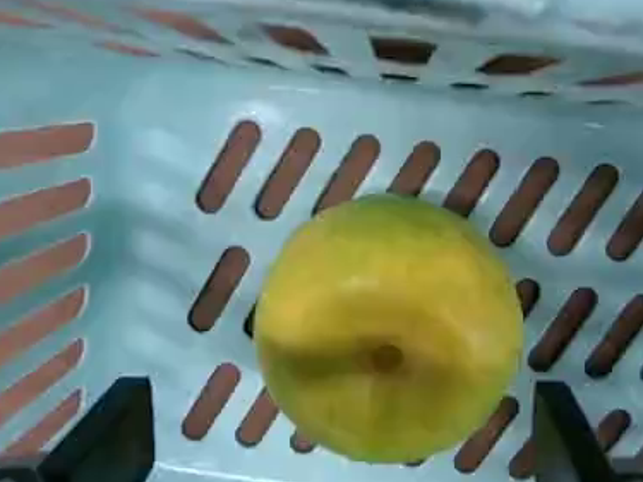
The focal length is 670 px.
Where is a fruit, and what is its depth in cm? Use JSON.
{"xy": [388, 330], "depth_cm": 18.0}
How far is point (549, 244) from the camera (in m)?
0.248
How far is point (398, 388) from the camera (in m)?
0.183
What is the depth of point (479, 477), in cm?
26.3
